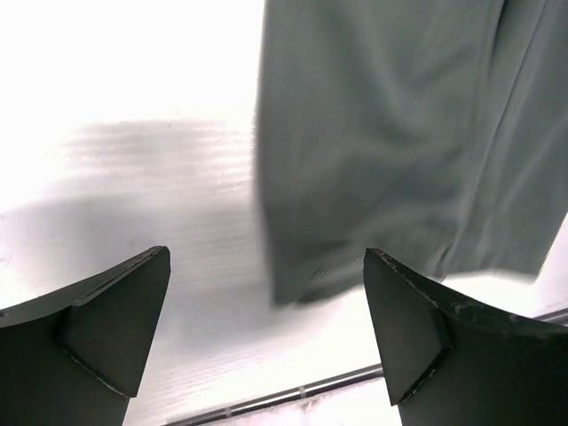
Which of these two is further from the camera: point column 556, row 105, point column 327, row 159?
point column 556, row 105
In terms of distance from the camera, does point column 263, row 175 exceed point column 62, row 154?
Yes.
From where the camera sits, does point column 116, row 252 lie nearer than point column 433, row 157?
Yes.
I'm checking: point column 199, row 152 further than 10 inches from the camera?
No.
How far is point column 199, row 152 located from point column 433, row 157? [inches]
5
